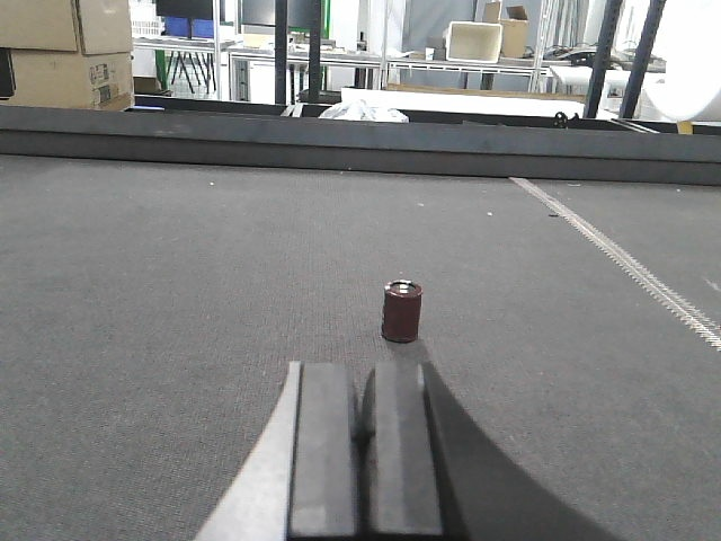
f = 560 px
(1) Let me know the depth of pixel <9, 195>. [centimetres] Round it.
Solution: 70 centimetres
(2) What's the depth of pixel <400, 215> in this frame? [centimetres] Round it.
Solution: 72 centimetres
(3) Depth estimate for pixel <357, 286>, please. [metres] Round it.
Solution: 0.52 metres
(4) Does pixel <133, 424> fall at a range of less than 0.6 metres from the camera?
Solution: yes
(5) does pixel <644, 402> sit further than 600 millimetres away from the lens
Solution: no
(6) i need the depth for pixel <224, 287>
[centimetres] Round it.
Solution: 50 centimetres
